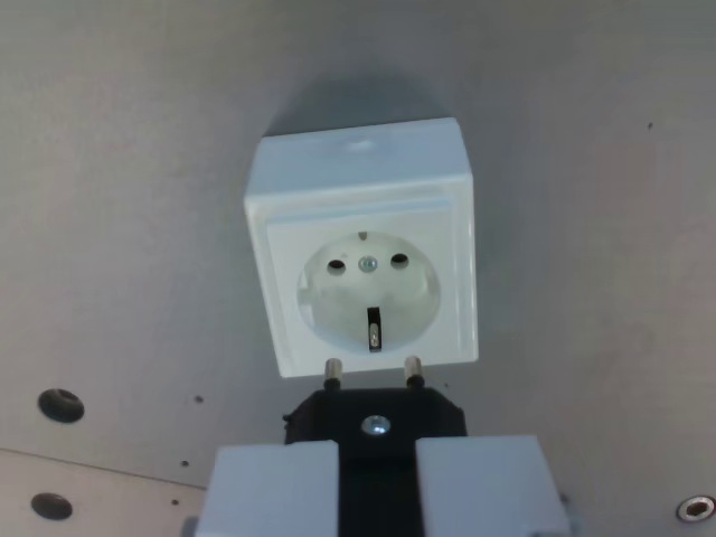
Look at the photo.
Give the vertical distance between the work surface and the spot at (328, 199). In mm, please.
47mm
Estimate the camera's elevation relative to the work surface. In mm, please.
210mm
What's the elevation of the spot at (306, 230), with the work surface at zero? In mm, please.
50mm
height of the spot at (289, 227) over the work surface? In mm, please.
50mm
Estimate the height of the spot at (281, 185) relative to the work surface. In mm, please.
40mm
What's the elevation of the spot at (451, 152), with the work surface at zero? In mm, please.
29mm
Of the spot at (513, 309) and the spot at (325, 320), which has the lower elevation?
the spot at (513, 309)
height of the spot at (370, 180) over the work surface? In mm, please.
43mm
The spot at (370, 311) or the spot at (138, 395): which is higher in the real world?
the spot at (370, 311)
